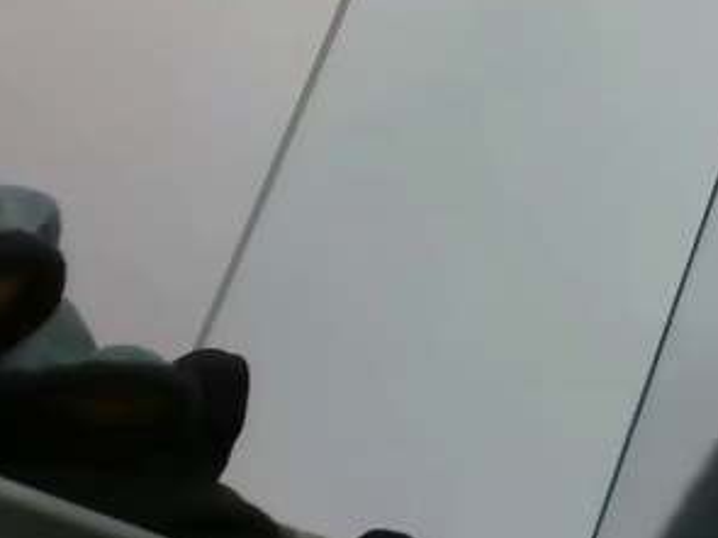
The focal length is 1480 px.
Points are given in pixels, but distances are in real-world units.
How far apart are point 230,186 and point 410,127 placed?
0.389 feet

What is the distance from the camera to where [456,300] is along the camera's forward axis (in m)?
0.746

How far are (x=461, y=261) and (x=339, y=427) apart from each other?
11.1 centimetres

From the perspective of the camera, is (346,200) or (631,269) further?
(631,269)

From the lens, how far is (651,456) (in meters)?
0.894

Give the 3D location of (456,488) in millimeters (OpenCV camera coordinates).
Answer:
(51, 115, 775)

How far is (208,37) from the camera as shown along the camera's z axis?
59.1cm

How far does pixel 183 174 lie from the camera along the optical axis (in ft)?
1.938

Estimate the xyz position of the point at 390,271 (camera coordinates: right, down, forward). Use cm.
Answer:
(1.5, 0.1, 70.2)

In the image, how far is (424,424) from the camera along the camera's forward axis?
74.3 centimetres

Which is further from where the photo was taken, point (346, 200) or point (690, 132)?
point (690, 132)

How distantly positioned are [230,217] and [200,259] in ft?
0.074

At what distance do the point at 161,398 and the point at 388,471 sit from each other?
0.460 m

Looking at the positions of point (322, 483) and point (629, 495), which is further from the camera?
point (629, 495)

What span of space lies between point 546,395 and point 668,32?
22.9cm

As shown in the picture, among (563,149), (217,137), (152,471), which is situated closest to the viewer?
(152,471)

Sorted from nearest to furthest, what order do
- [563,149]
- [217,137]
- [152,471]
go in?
[152,471] → [217,137] → [563,149]

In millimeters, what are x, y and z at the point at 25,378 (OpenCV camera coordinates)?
(-61, 20, 277)

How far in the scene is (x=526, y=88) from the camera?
0.764 meters

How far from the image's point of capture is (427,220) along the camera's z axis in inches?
28.25

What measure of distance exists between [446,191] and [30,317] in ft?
1.470

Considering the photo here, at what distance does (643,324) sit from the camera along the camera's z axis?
0.897 m

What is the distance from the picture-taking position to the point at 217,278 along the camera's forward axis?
0.613m
